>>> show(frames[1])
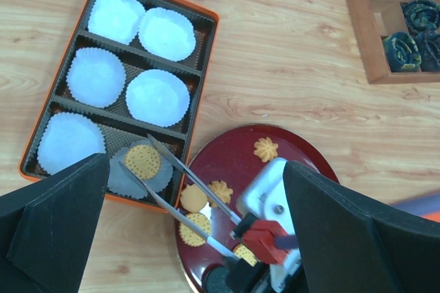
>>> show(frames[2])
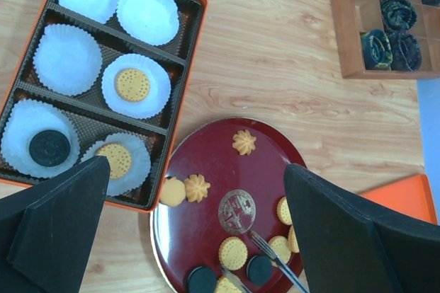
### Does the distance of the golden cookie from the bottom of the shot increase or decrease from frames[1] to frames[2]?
increase

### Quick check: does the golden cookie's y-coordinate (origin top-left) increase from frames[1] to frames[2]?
no

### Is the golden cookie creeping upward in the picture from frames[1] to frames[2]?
yes

